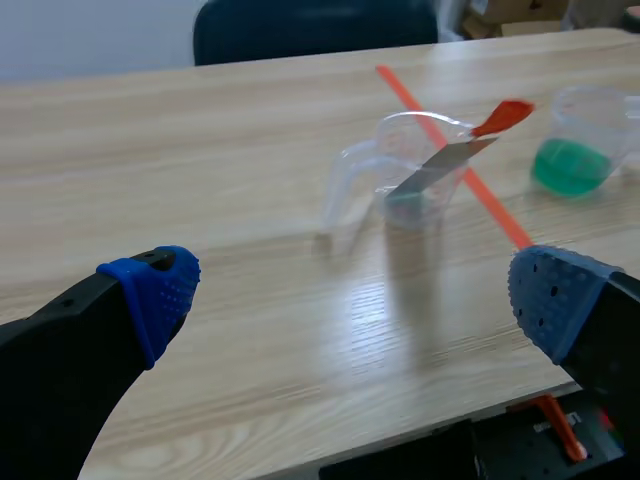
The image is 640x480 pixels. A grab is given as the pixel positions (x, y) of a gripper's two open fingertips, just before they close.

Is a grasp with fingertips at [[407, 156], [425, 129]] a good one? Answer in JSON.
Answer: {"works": true}

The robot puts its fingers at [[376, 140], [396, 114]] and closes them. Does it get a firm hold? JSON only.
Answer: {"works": false, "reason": "finger_hits_object"}

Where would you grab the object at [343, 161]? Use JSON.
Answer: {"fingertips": [[462, 106], [530, 159]]}

